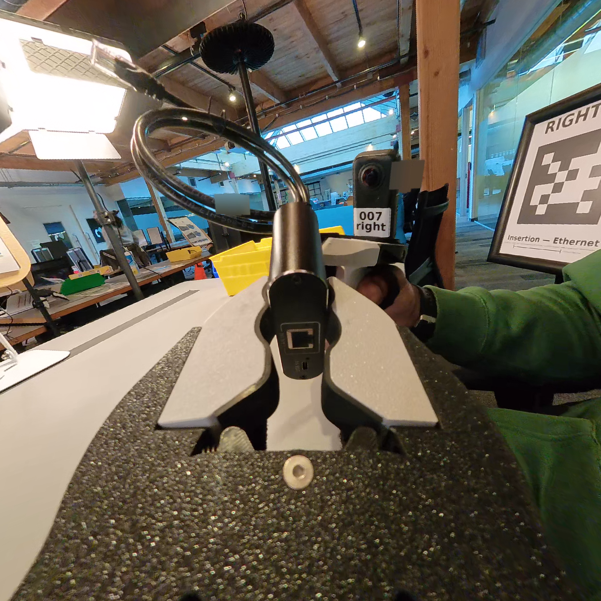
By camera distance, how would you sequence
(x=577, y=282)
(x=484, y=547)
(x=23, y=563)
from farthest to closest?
1. (x=577, y=282)
2. (x=23, y=563)
3. (x=484, y=547)

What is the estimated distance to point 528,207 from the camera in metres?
0.530

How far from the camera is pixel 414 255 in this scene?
1220 millimetres

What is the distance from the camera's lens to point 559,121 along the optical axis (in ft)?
1.550

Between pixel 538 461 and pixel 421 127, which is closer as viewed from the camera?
pixel 538 461

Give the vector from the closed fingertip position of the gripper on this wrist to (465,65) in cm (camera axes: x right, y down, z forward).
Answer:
(320.1, -454.3, 474.3)

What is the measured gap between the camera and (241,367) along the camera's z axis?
77mm

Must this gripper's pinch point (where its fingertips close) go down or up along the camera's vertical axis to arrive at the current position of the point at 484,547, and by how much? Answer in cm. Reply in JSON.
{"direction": "down", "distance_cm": 5.0}

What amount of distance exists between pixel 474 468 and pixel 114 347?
1.852 ft

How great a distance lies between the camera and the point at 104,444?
5.7cm

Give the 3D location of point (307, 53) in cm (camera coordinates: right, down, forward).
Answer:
(12.0, -419.9, 427.9)

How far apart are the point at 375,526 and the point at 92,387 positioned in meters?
0.430

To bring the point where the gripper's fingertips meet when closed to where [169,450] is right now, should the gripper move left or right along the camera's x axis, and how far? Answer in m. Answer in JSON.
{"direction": "left", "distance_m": 0.029}

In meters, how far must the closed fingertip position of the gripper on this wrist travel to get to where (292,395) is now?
0.154

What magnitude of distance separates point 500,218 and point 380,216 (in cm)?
53.0

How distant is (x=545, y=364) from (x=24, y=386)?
702 millimetres

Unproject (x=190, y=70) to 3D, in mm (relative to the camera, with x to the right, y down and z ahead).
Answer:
(-1767, -3708, 4061)

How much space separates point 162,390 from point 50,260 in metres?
3.312

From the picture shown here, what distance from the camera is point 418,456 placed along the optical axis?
5.6 centimetres

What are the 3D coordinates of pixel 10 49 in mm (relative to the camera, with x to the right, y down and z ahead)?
(-495, -428, 430)

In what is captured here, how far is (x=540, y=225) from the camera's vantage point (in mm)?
506

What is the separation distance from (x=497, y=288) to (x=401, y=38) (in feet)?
14.298

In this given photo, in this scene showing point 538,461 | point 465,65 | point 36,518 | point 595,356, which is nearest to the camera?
point 36,518

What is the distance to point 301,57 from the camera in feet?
14.337

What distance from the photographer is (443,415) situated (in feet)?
0.209

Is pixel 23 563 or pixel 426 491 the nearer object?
pixel 426 491

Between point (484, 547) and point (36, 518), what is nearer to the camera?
point (484, 547)
